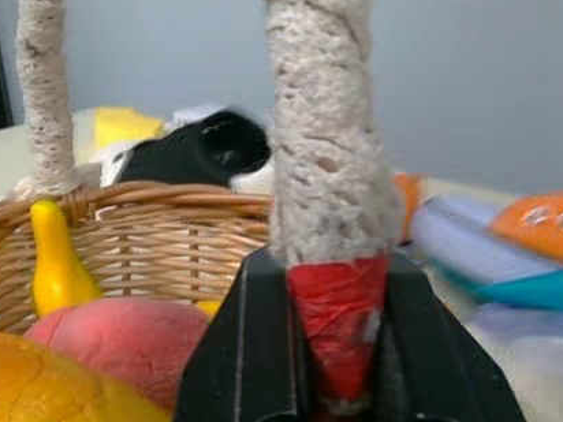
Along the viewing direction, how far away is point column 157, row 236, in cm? 28
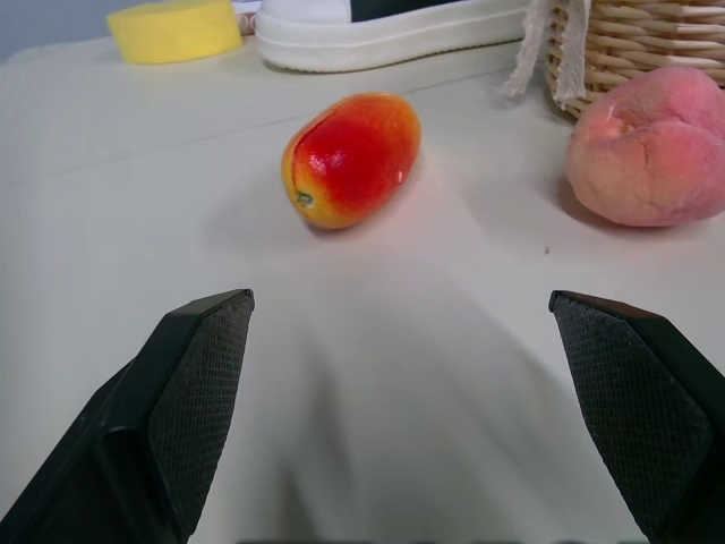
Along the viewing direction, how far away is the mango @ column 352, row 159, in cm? 20
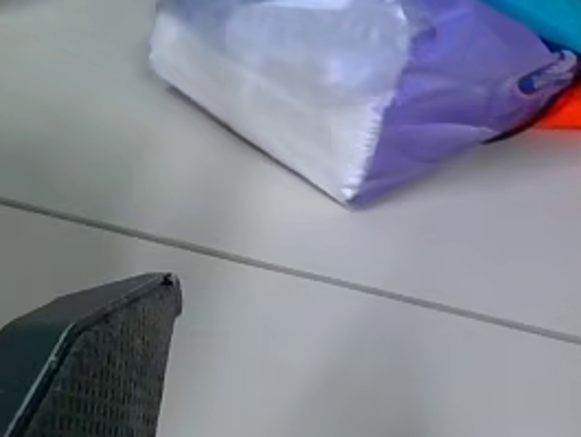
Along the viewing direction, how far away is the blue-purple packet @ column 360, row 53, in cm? 24
